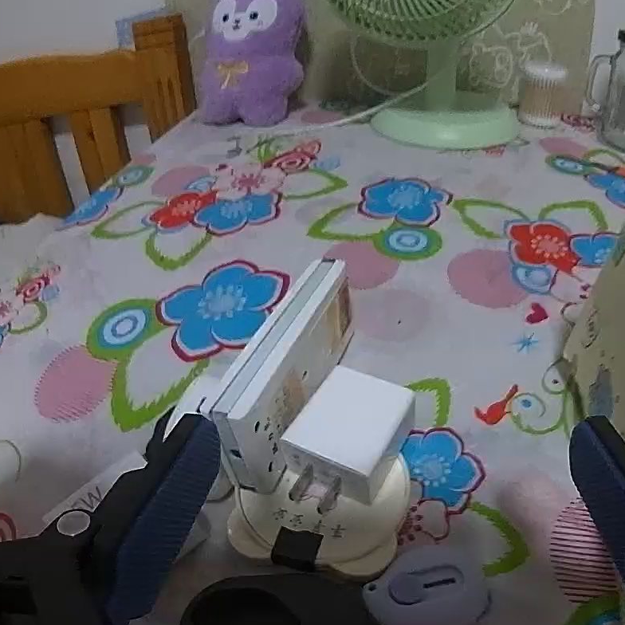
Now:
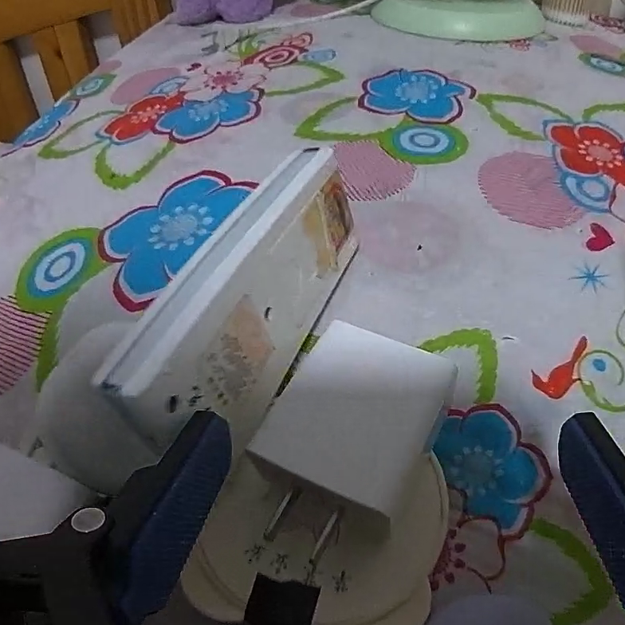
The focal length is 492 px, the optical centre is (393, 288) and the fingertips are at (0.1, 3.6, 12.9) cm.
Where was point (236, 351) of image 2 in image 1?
[288, 398]
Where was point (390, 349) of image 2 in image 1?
[373, 383]
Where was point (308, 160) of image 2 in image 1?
[328, 269]
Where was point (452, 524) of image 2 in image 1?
[413, 503]
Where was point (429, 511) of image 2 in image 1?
[397, 490]
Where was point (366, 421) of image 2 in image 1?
[356, 424]
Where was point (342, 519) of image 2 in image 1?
[338, 490]
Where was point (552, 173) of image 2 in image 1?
[507, 265]
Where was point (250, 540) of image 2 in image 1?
[277, 505]
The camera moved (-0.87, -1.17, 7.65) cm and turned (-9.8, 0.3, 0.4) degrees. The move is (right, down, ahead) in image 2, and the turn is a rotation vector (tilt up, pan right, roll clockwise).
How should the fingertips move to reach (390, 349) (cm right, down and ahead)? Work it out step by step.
Match in image 1: (373, 383)
Lens distortion: small
Corrected for the turn = (373, 383) rotated by (9.8, -0.3, -0.4) degrees = (371, 298)
Parallax in y = 298 - 349 = -51 px
Pixels from centre = 298 - 288 = 10 px
Depth = (focal length × move down - pixels from centre × move ahead) / parallax = (492 × (-1.17) - 10 × 7.65) / (-51) = (-575.64 - 76.5) / (-51) = -652.14 / (-51) = 12.8 cm
Right of the camera = (x - centre x) × depth / focal length = (390 - 393) × 12.8 / 492 = -0.1 cm
Down from the camera = (y - centre y) × depth / focal length = (349 - 288) × 12.8 / 492 = 1.6 cm
Offset = (right, down, depth) - fingertips = (-0.1, 1.6, 12.8) - (0.1, 3.6, 12.9) = (-0.2, -2.0, -0.1) cm
Between the fingers? no
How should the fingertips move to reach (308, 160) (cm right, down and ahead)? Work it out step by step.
Match in image 1: (328, 269)
Lens distortion: too large to triangulate
Estimated depth ≈ 16.8 cm
Right of the camera ≈ -3.0 cm
Down from the camera ≈ -4.5 cm
Offset = (right, down, depth) - fingertips = (-3.0, -4.5, 16.8) - (0.1, 3.6, 12.9) = (-3.1, -8.1, 3.9) cm
Between the fingers? no
